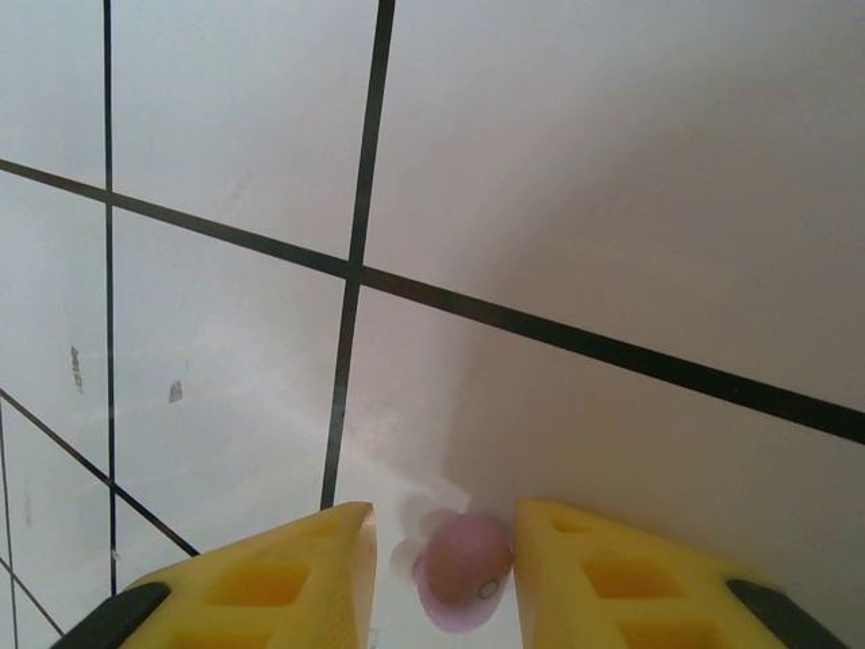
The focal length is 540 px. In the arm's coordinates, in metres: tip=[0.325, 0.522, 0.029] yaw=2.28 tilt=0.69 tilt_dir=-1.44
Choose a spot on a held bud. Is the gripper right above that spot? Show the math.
Held bud: pixel (464, 568)
Spot straight below the gripper: (454, 519)
Gap right in the picture ≈ 0.004 m
Gap up in the picture ≈ -0.006 m
Picture right, in the arm's axes = (cos(yaw), sin(yaw)) = (cos(2.28), sin(2.28)) = (-0.651, 0.759)
Picture up, in the arm's axes = (-sin(yaw), cos(yaw)) = (-0.759, -0.651)
Move = gap right × picture right + gap up × picture up = 0.004 × (-0.651, 0.759) + (-0.006) × (-0.759, -0.651) = (0.002, 0.007) m
Target = tip + move = (0.325, 0.522) + (0.002, 0.007) = (0.327, 0.529) m
Length of the move = √(0.002² + 0.007²) = 0.007 m
Lined up (within 0.02 m)? 0.007 < 0.02, so yes
